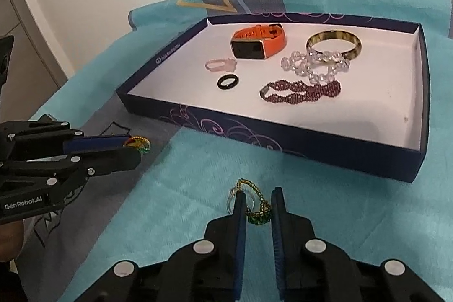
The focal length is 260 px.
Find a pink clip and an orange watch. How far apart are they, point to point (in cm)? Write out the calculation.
Pink clip: at (226, 65), depth ≈ 27.7 cm
Orange watch: at (260, 40), depth ≈ 26.4 cm
Difference across the image ≈ 4.5 cm
Depth difference = 27.7 - 26.4 = 1.3 cm
Total distance = sqrt(difference across the image^2 + depth difference^2) = sqrt(4.5^2 + 1.3^2) = 4.7 cm
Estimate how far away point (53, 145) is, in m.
0.161
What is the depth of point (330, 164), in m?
0.168
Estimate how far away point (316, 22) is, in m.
0.283
